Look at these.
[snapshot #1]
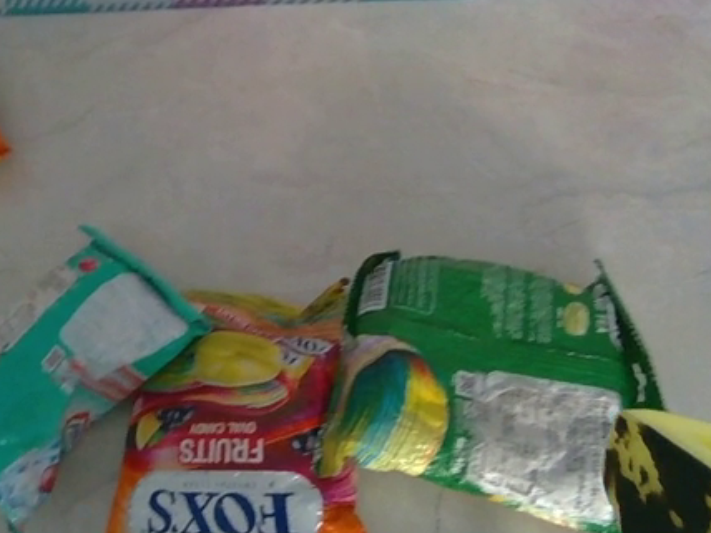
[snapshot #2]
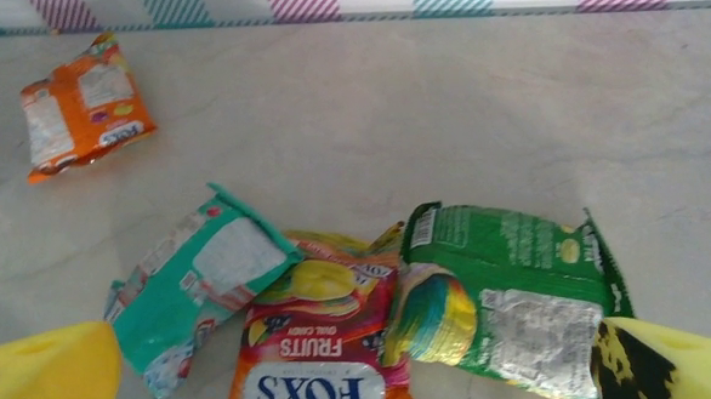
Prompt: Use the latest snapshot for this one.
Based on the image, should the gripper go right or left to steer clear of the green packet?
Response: left

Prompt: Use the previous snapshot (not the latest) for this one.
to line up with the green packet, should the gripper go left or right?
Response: right

